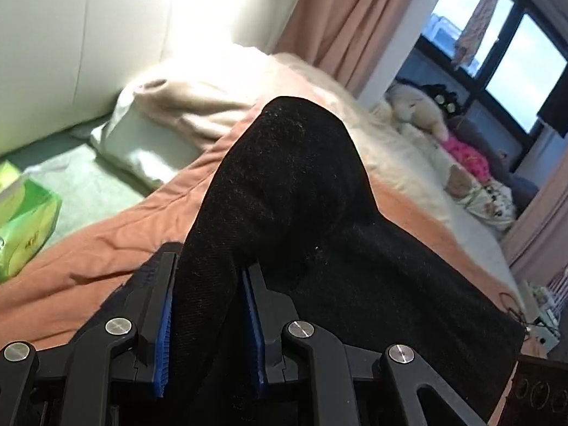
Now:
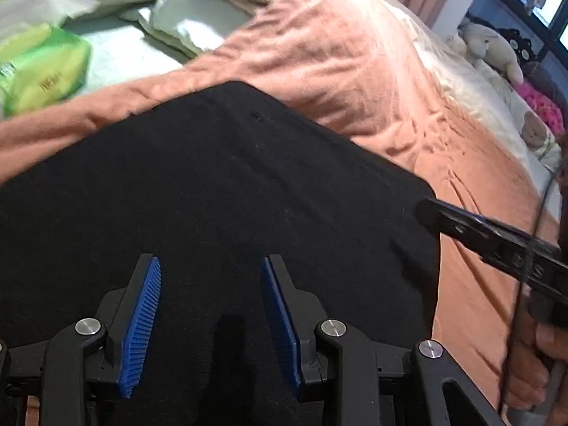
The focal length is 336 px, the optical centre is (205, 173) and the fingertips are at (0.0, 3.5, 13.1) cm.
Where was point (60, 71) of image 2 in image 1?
[37, 229]
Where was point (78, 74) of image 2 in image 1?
[51, 224]
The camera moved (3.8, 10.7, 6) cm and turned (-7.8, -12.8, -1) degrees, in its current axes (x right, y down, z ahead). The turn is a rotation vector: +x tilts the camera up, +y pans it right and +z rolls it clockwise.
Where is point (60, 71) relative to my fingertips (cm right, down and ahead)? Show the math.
Same point in image 1: (37, 229)
Lens distortion: too large to triangulate
Depth ≈ 28.4 cm
Right of the camera ≈ -13.7 cm
Down from the camera ≈ -9.6 cm
From the fingertips = (right, down, depth) - fingertips = (-13.7, -9.6, 28.4) - (0.0, 3.5, 13.1) = (-13.7, -13.1, 15.3) cm
Is that point where the fingertips would close? no
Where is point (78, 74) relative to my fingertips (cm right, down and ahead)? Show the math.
Same point in image 1: (51, 224)
Lens distortion: too large to triangulate
Depth ≈ 31.4 cm
Right of the camera ≈ -12.9 cm
Down from the camera ≈ -10.1 cm
From the fingertips = (right, down, depth) - fingertips = (-12.9, -10.1, 31.4) - (0.0, 3.5, 13.1) = (-12.9, -13.6, 18.3) cm
Is that point where the fingertips would close? no
